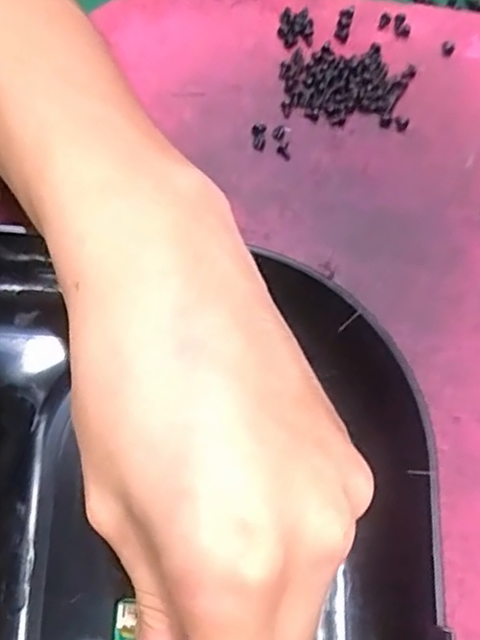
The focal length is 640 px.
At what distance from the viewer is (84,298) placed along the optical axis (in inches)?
6.27

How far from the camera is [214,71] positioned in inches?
11.28

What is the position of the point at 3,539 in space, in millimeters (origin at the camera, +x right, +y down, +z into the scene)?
(-82, 76, 206)

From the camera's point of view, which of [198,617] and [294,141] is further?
[294,141]

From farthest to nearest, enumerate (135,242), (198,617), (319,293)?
(319,293), (135,242), (198,617)

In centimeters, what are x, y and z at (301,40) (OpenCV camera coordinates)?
(2.5, -12.0, 30.3)

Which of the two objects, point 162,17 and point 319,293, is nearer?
point 319,293

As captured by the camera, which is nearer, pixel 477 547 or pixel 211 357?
pixel 211 357

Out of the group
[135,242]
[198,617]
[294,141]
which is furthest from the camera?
[294,141]

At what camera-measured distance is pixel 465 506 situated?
0.238 m

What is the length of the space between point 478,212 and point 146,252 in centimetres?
17.6

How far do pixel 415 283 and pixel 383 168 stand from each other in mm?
52

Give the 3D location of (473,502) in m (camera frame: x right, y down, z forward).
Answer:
(0.086, 0.068, 0.240)

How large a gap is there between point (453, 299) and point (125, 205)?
15.6 centimetres

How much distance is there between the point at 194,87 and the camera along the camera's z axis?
0.281 meters

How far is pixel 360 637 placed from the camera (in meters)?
0.215

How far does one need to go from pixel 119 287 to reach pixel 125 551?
7.0 cm

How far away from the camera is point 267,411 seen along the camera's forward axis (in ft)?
0.480

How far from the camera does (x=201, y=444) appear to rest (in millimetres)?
137

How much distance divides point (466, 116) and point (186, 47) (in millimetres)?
123

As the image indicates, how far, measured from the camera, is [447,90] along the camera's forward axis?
302 millimetres

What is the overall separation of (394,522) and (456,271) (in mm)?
109

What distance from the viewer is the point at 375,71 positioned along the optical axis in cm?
29.8
